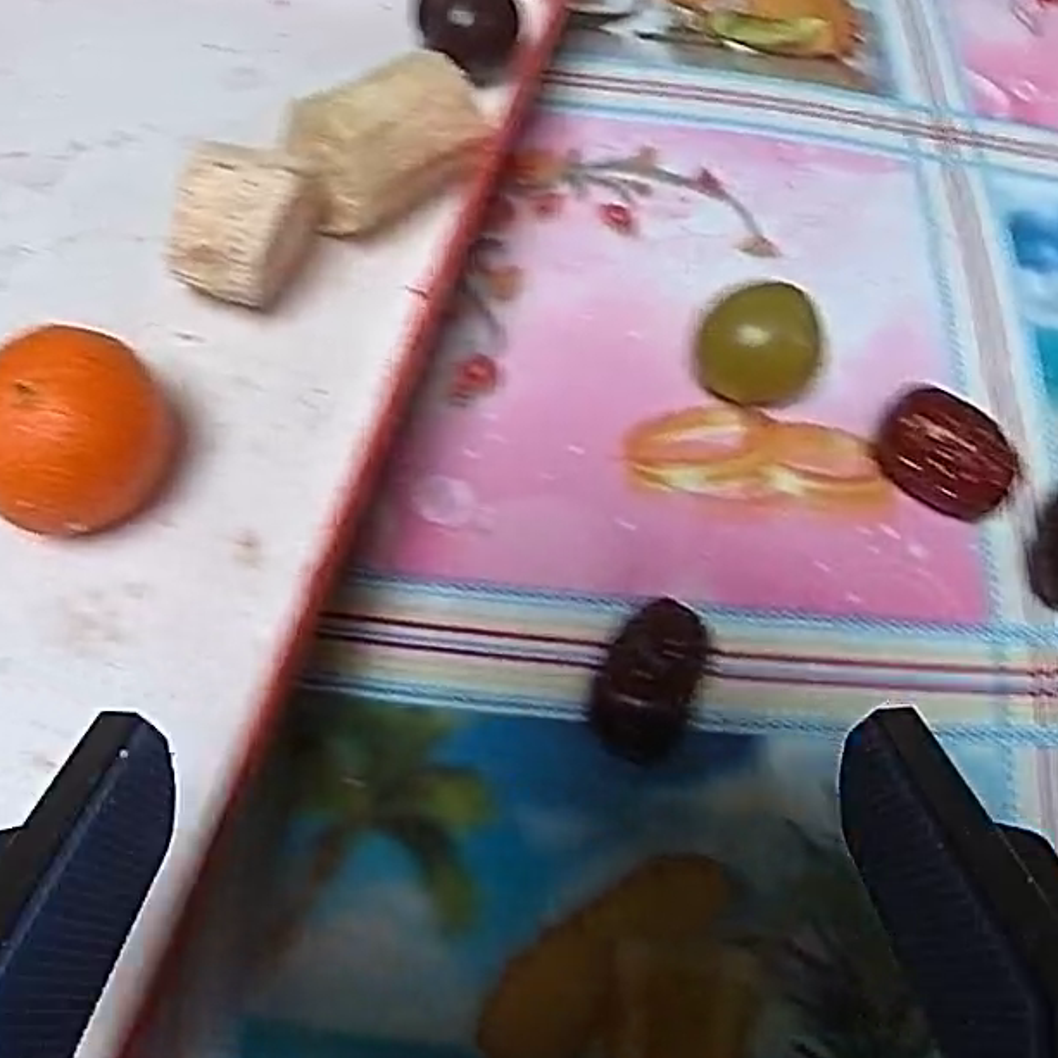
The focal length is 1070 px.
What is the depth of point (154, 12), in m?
0.265
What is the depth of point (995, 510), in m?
0.188
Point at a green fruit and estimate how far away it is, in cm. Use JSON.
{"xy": [763, 342], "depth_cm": 19.6}
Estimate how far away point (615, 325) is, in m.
0.218
